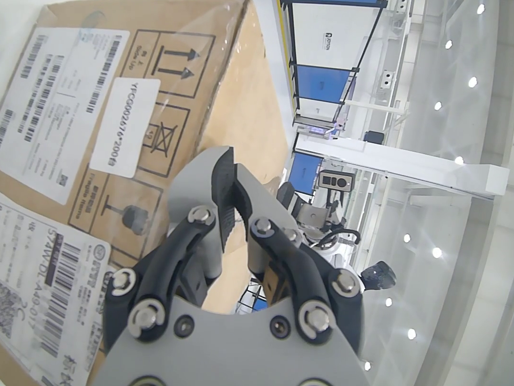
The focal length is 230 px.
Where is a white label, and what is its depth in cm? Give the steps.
Position in the image: (47, 118)
Opposite edges: (22, 183), (81, 29)
Span in pixels = √((81 - 22)² + (183 - 29)²) = 165 px
Actual span ≈ 9.7 cm
Depth = focal length · actual span / span in pixels = 230 · 9.7 / 165 = 13.5 cm
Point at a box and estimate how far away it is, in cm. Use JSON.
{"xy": [119, 89], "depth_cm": 11.7}
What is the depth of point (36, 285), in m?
0.108
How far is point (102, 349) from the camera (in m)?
0.092
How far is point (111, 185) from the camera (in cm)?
10.6
